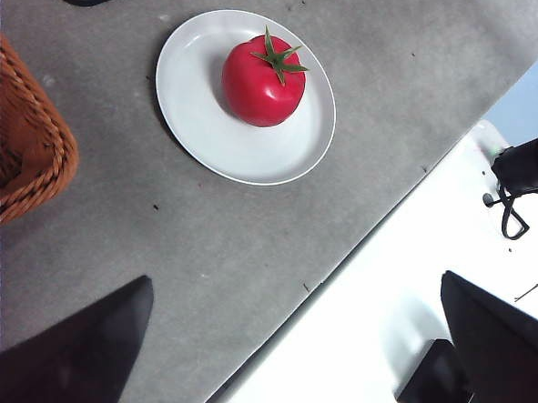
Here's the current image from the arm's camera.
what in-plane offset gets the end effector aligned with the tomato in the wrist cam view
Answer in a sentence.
Pointing the fingers straight at the tomato calls for a shift of 0.031 m left and 0.029 m up.
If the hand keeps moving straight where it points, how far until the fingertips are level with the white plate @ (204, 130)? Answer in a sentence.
The white plate lies ahead of the gripper tips, along the gripper axis, by 0.281 m.
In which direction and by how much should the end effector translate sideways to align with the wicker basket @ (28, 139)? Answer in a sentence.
Lining my fingers up with the wicker basket takes a sideways move of 0.191 m left.
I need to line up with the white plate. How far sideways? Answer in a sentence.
Centering the tool tip on the white plate calls for a sideways translation of 0.090 m left.
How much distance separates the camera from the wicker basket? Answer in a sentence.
From where the picture was taken, the wicker basket is about 0.294 m away.
